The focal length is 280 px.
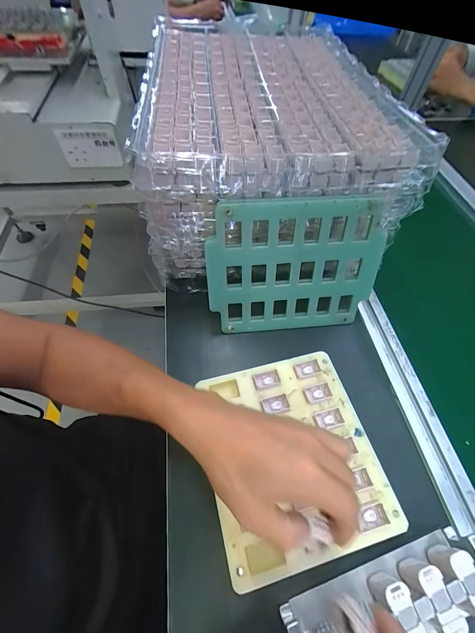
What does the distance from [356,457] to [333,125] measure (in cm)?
40.3

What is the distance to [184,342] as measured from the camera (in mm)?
496

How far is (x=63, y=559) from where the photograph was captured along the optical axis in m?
0.258

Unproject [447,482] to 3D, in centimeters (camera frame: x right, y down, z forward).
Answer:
(23.7, 18.7, 31.3)

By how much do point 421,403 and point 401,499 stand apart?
12.1cm

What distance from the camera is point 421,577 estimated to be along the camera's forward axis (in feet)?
0.773

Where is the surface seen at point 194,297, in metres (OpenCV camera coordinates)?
(-0.070, -0.031, 0.449)

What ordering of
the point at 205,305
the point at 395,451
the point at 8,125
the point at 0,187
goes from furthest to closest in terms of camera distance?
the point at 0,187
the point at 8,125
the point at 205,305
the point at 395,451

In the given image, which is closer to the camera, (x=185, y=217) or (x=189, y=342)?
(x=185, y=217)

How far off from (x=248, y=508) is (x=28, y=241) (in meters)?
1.850

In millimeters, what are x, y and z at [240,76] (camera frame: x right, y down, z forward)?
(5, -390, 450)

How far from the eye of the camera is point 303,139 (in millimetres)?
329

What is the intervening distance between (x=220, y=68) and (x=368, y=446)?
1.965 ft

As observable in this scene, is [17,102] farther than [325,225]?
Yes

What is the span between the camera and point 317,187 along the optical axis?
31.3cm

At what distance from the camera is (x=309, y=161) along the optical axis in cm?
30.4

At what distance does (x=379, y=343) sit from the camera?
0.406 metres

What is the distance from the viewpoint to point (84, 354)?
270 millimetres

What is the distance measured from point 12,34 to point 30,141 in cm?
24.9

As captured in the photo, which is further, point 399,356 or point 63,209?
point 63,209

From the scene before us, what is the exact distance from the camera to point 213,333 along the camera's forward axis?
1.573ft

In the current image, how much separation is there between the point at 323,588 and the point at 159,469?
23.1 centimetres

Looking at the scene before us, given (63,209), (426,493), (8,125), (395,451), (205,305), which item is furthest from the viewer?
(63,209)
